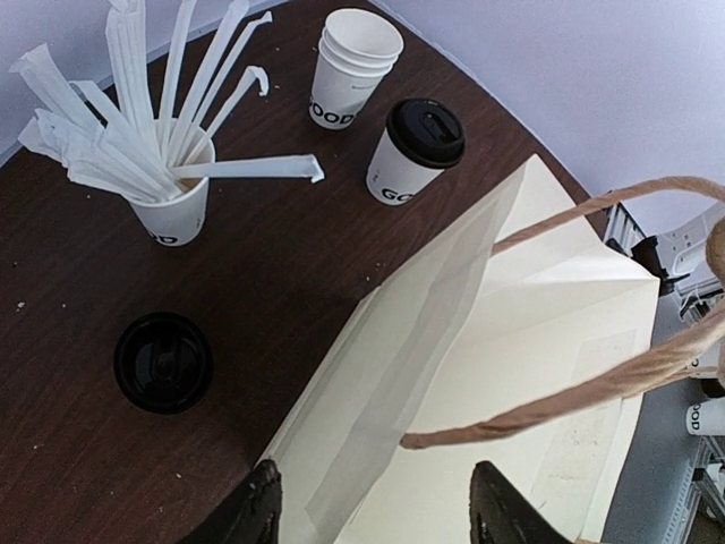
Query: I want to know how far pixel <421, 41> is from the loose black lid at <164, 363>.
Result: 665mm
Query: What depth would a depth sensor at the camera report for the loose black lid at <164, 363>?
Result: 302mm
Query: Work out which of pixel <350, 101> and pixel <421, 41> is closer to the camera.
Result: Pixel <350, 101>
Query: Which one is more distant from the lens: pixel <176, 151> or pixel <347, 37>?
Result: Pixel <347, 37>
